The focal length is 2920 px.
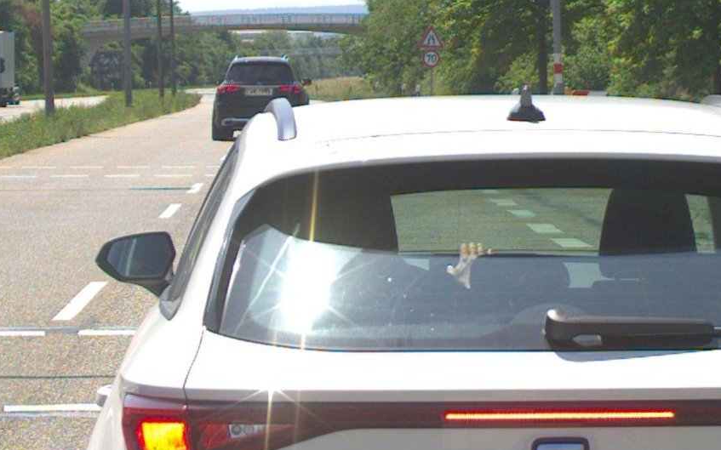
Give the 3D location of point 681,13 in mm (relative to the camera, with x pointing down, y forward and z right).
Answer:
(-4689, 64901, 7150)

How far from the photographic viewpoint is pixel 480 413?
188 inches

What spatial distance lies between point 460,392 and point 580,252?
43 centimetres

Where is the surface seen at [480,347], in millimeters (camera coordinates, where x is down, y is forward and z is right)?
(202, 4829, 198)

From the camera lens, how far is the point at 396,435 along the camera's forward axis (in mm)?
4782

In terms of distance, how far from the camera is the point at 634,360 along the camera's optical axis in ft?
16.0

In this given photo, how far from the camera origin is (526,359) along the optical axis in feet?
15.8

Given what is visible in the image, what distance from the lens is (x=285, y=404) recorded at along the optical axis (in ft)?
15.9

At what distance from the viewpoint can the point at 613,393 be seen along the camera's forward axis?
15.8ft

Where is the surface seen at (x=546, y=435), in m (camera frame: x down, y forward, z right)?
(0.34, 4.81, 0.31)

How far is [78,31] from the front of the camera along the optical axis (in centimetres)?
7045

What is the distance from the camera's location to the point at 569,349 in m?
4.83

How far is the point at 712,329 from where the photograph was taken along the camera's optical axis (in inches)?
200

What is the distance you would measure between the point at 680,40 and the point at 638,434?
199 feet
